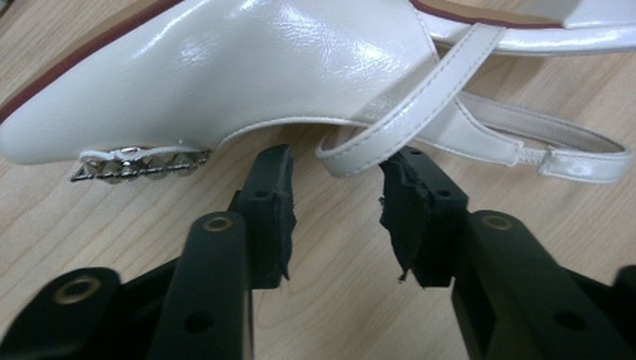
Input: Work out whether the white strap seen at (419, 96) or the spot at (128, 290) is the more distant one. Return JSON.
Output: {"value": "white strap seen at (419, 96)"}
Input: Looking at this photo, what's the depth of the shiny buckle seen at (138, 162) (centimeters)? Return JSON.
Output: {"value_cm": 9.6}
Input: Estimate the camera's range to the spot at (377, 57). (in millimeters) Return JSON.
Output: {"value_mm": 90}
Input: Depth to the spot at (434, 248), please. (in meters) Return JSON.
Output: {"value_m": 0.083}
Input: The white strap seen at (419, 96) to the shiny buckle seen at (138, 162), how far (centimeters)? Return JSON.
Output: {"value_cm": 8.2}
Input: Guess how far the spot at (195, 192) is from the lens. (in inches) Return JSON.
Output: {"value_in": 5.8}
